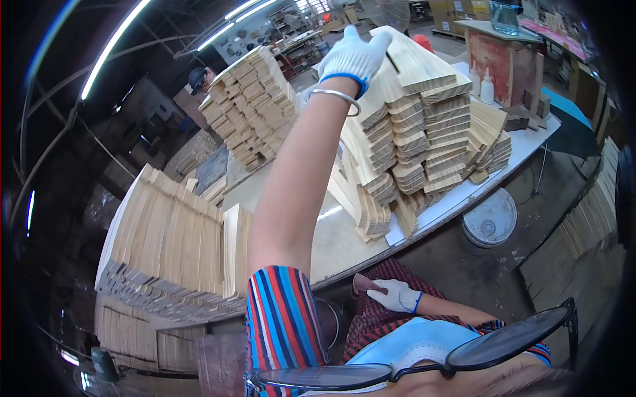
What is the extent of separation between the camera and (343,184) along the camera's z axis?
606 mm

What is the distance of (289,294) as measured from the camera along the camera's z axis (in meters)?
0.170

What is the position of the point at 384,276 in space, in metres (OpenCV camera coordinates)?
(0.184, 0.231, 0.545)

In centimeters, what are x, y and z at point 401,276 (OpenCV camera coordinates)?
(22.6, 22.4, 51.6)

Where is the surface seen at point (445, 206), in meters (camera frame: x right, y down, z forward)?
(0.316, 0.023, 0.453)

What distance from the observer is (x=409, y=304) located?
37.8 centimetres

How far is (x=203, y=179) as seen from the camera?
121.4 cm

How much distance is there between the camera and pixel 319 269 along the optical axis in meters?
0.532

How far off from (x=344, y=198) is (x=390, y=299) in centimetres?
30.0

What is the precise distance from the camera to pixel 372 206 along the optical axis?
0.463 m

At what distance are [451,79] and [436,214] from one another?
34.8cm

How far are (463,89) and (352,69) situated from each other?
0.156 m

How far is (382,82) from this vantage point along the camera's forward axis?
290mm

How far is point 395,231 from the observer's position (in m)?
0.485

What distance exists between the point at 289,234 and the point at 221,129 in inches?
30.03

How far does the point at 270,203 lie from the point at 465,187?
0.495 m

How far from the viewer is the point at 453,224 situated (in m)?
1.004

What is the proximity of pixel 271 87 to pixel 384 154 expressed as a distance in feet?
2.008
